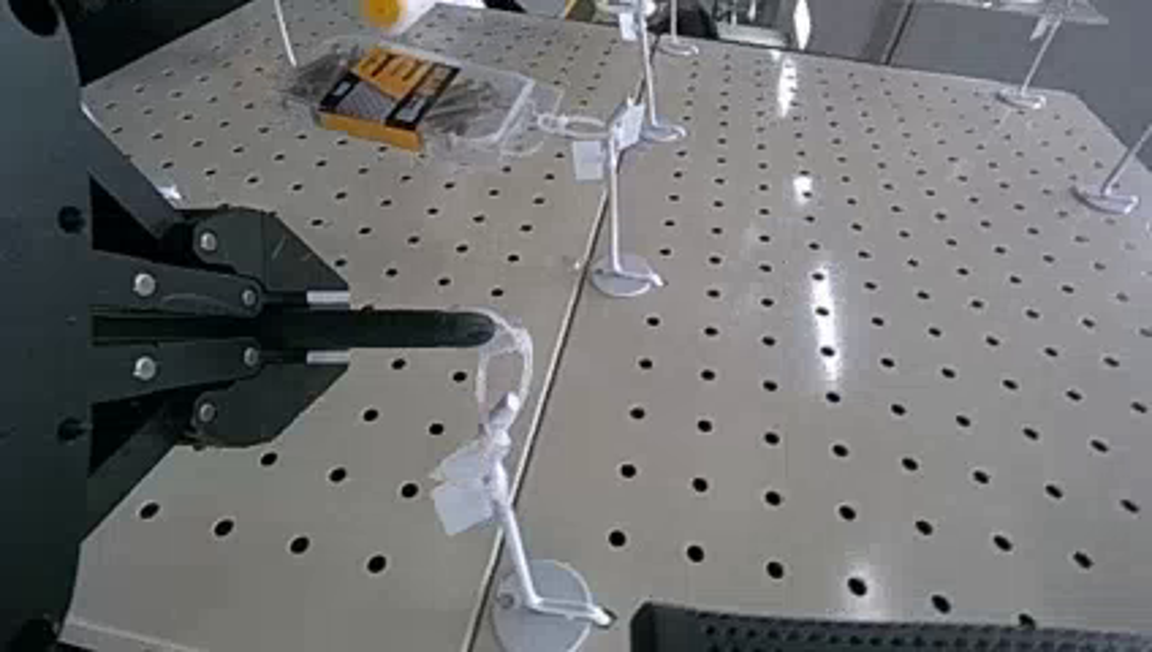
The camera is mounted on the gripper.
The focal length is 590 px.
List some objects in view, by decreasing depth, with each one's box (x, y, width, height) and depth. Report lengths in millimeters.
white plastic stand: [658, 0, 40, 57], 575 mm
white plastic stand: [997, 0, 73, 109], 546 mm
white plastic stand: [633, 0, 54, 144], 443 mm
white plastic stand: [1073, 122, 79, 93], 417 mm
white plastic stand: [590, 103, 73, 196], 320 mm
white plastic stand: [432, 318, 182, 334], 195 mm

